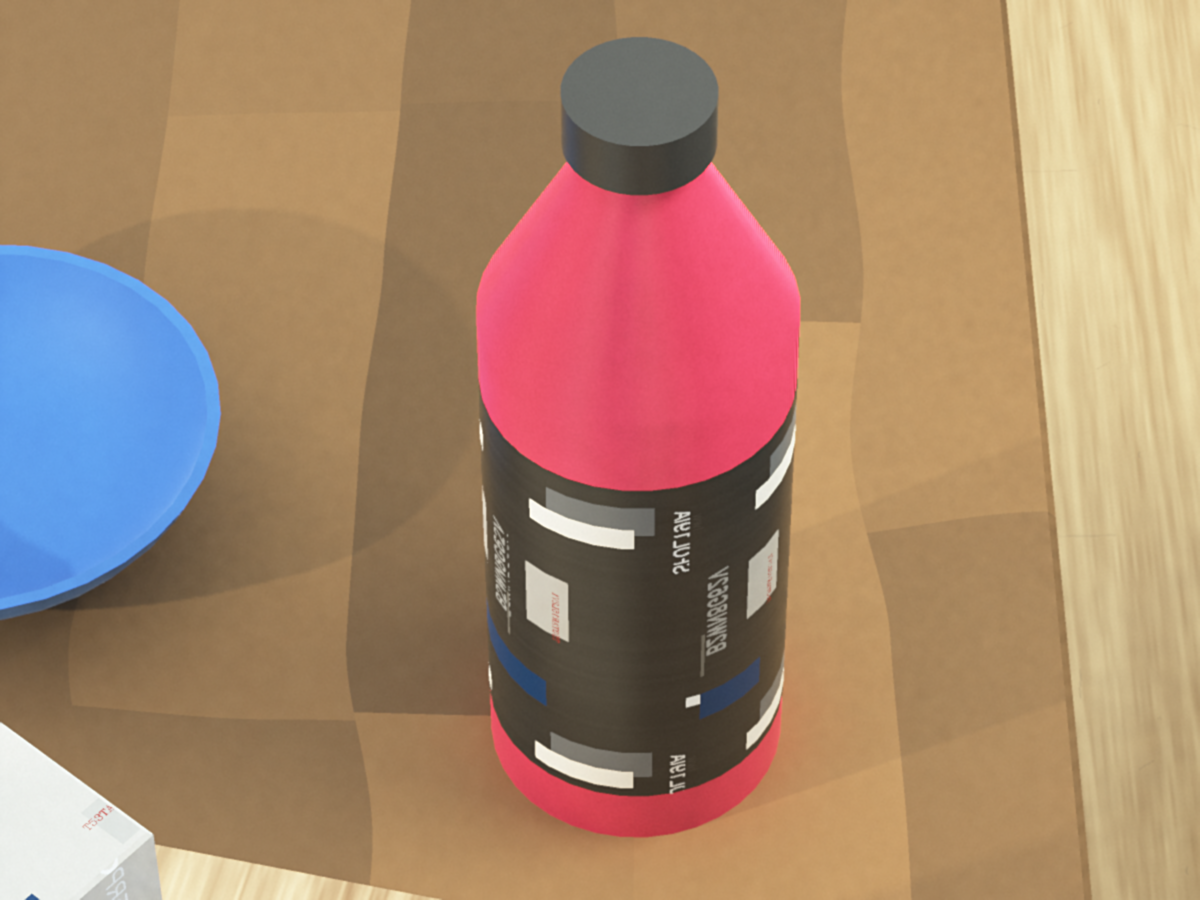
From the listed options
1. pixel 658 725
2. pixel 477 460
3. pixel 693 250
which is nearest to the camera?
pixel 693 250

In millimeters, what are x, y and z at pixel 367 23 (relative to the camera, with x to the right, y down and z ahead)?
(-61, -111, 1082)

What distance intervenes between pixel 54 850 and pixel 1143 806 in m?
1.24

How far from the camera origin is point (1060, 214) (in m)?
2.14

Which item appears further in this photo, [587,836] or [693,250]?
[587,836]

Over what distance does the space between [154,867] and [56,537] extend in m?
0.27

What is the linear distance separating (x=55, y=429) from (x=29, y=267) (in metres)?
0.04

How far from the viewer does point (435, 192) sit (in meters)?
1.04

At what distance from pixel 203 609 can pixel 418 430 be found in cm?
7.3

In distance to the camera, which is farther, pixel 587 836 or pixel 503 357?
pixel 587 836

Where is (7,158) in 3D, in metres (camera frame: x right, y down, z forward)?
(-0.150, -0.074, 1.049)

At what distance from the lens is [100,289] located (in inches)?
38.72

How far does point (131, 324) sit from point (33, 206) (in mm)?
71

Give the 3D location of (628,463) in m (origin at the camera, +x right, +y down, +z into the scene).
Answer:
(0.006, 0.003, 0.815)

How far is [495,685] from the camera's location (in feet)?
2.96

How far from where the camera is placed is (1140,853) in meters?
1.87

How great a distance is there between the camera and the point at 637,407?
0.81 m

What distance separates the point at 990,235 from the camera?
102.9 cm

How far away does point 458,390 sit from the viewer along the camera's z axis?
995 mm

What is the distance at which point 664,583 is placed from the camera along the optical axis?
0.84 metres

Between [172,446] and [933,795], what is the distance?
19.6 centimetres

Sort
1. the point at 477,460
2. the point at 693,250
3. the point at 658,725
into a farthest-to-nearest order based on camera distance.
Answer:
the point at 477,460 → the point at 658,725 → the point at 693,250

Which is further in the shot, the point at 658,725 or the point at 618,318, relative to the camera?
the point at 658,725
